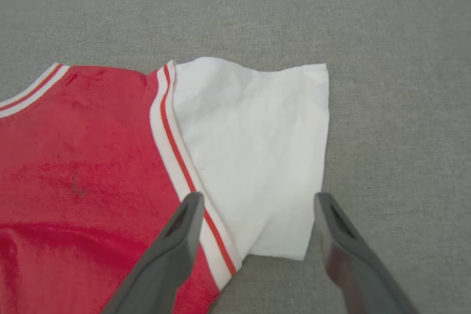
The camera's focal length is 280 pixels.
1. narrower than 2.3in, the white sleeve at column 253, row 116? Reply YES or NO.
NO
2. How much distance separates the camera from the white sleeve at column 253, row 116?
It's roughly 7.5in from the lens.
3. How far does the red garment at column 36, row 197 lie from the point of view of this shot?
Around 7.0in.
